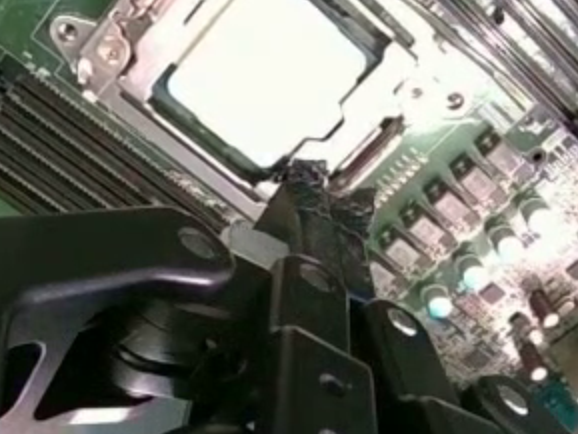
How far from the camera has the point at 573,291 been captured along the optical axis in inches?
10.32

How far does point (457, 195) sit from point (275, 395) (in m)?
0.16

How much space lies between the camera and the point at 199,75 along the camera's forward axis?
0.21 metres

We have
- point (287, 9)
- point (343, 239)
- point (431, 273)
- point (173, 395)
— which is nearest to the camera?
point (173, 395)

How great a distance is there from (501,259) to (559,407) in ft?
0.22

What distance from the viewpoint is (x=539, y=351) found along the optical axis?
0.891 feet

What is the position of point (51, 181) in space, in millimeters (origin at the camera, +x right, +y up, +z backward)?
(-71, 11, -234)

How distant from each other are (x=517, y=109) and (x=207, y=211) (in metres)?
0.10

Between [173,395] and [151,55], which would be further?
[151,55]

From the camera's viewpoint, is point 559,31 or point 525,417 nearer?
point 525,417

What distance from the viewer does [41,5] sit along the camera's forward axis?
0.698 ft

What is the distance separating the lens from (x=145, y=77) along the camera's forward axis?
216 millimetres

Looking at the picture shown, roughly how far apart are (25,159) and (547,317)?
0.17 m

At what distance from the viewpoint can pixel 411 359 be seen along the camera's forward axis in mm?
115

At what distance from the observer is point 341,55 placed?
215 mm

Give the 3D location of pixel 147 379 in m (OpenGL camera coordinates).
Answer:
(-0.020, -0.022, -0.108)

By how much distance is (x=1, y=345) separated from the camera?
0.253 ft

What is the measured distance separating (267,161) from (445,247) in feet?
0.21

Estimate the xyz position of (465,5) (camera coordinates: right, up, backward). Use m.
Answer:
(0.046, 0.056, -0.217)

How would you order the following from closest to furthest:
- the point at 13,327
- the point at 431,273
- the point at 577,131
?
1. the point at 13,327
2. the point at 577,131
3. the point at 431,273

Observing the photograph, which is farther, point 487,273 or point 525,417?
point 487,273

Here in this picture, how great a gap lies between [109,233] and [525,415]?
0.06 metres

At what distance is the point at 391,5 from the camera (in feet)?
0.71
